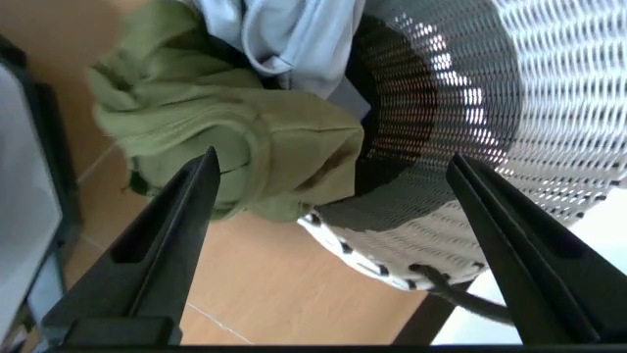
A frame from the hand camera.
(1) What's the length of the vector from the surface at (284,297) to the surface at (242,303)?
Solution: approx. 9.5 centimetres
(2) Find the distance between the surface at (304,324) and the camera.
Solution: approx. 76.7 centimetres
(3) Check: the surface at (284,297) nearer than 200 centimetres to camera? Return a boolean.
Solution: true
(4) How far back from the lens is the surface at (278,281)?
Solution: approx. 73.5 centimetres
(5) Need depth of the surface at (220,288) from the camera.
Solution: approx. 69.1 centimetres
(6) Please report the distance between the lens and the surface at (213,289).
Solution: approx. 68.5 centimetres
